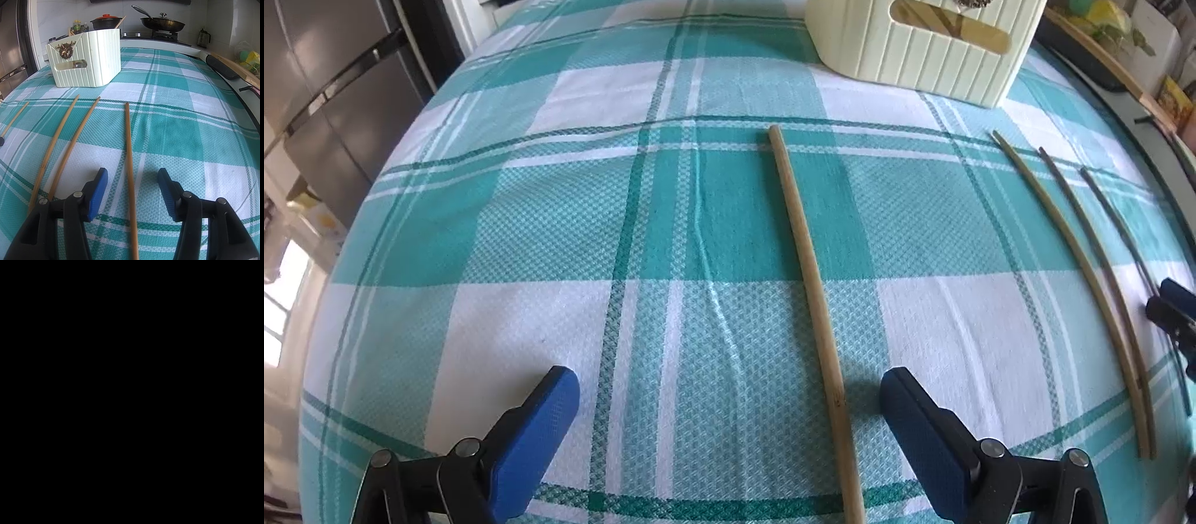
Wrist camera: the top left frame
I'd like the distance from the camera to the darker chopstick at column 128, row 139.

15.0cm

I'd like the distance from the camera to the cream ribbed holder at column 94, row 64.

21.0cm

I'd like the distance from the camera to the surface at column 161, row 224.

8.4cm

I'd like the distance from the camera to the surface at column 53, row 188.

10.5cm

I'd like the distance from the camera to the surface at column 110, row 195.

10.6cm

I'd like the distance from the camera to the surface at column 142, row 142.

14.9cm

